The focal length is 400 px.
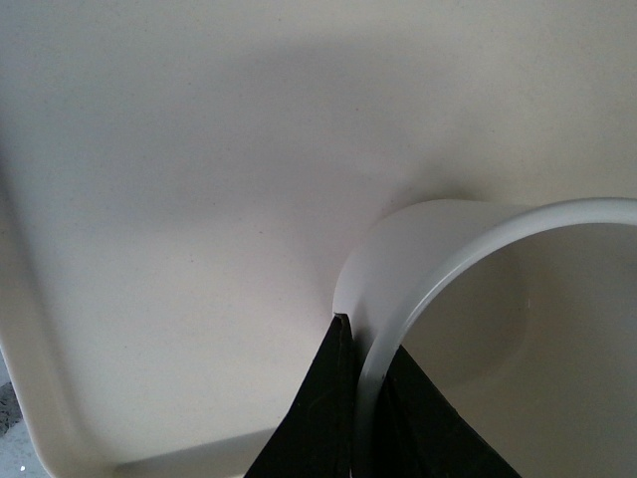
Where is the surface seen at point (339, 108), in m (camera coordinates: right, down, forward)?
(0.009, -0.053, 0.153)

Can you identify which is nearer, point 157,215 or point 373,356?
point 373,356

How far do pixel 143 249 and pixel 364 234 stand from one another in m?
0.086

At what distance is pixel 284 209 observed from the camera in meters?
0.155

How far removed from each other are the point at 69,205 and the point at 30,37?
6.2 centimetres

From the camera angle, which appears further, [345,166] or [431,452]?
[345,166]

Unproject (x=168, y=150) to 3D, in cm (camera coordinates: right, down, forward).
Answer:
(-5.7, -3.6, 15.0)

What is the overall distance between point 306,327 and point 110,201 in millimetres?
90

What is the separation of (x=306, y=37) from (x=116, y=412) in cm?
16.5

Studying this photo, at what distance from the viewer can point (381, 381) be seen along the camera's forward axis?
0.246 ft

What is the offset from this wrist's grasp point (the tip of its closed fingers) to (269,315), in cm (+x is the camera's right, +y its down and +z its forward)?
(-2.8, 0.7, 5.7)

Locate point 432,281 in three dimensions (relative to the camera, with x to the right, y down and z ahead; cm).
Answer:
(2.0, 0.6, 6.9)

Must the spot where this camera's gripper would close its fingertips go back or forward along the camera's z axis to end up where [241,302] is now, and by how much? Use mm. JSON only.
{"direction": "forward", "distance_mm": 56}

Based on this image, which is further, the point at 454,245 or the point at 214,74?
the point at 214,74

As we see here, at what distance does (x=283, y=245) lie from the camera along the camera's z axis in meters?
0.156

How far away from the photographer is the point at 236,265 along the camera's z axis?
0.156 meters

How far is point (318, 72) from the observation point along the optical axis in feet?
0.496

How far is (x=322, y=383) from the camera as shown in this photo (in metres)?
0.073

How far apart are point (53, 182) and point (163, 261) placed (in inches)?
1.98

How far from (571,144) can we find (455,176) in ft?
0.165

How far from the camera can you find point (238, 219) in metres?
0.154

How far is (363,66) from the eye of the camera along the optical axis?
0.152 meters

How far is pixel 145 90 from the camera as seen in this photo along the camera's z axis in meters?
0.148

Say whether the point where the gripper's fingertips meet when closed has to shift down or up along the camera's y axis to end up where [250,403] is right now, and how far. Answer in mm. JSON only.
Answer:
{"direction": "down", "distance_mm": 43}

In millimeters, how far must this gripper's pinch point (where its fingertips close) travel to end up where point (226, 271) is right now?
71
